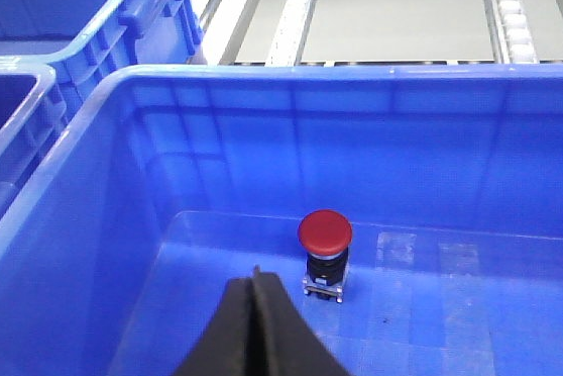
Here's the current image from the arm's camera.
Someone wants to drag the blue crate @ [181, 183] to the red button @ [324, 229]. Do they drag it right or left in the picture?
Right.
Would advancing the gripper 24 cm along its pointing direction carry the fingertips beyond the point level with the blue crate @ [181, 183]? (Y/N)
N.
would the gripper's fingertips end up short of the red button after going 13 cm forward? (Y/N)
Y.
